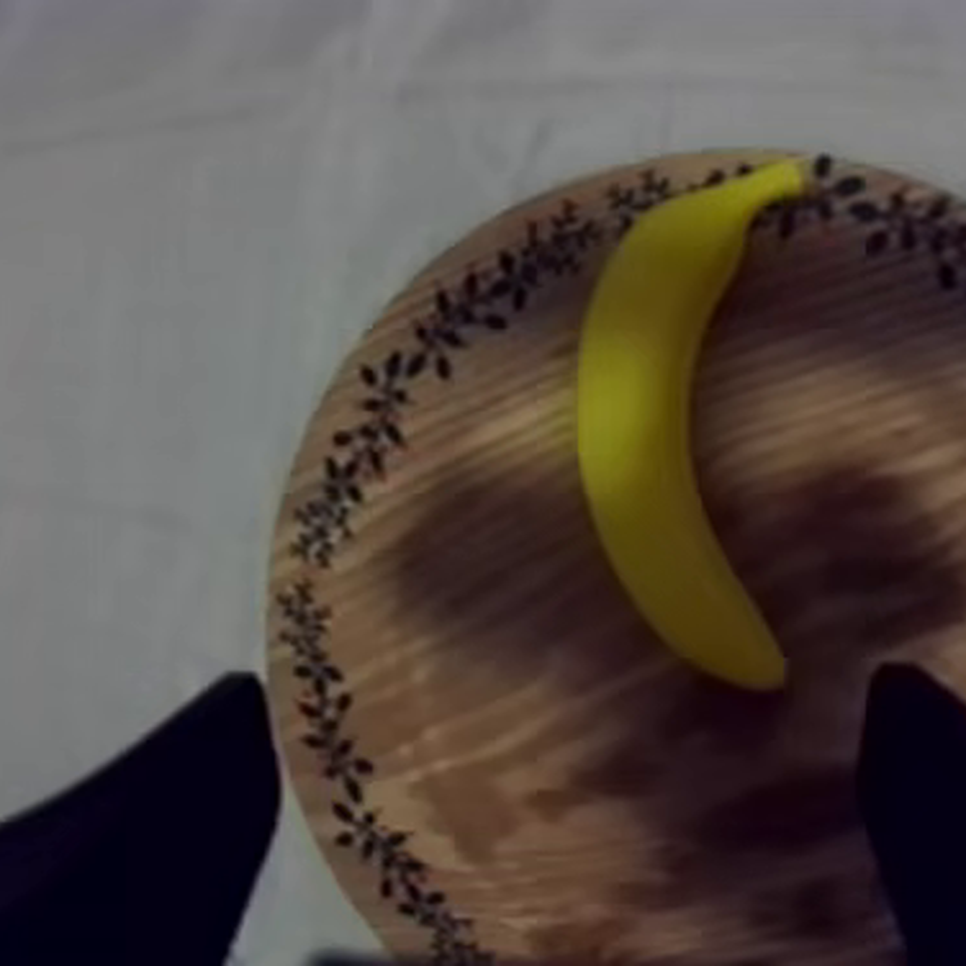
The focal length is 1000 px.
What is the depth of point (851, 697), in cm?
28.4
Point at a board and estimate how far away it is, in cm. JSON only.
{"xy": [951, 491], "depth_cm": 27.6}
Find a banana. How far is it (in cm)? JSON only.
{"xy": [661, 422], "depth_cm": 26.9}
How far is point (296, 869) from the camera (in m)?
0.336
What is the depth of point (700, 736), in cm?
29.7
